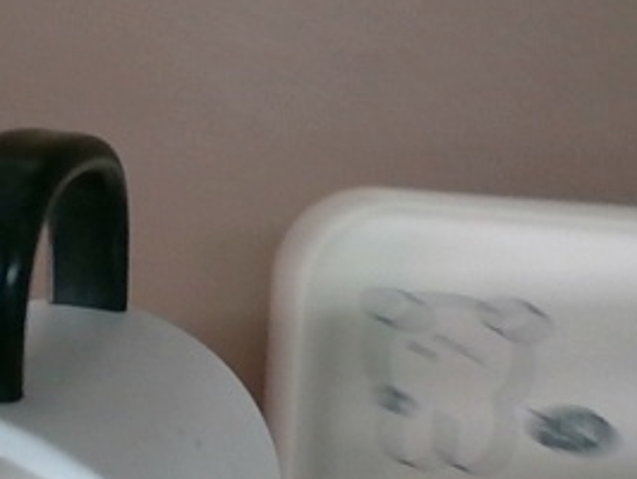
Give me the depth of point (32, 252).

Roughly 0.140 m.

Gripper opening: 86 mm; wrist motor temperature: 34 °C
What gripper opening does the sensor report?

86 mm

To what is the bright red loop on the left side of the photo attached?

The loop is black rather than red, and it is attached to a pale, rounded object.

Given the black loop handle located at (17, 257) and point (302, 39), return the one closer to the camera.

The nearer one is the black loop handle located at (17, 257).

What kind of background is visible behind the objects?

A plain, brownish-pink surface

Find the distance between point (307, 209) and point (178, 171).

Approximately 0.049 m.

Tell me the distance between point (480, 384) and the black loop handle located at (17, 257).

Somewhere around 0.222 m.

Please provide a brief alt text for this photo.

A pale, rounded object with a black loop handle is beside a white, round-cornered object bearing faint grey markings.

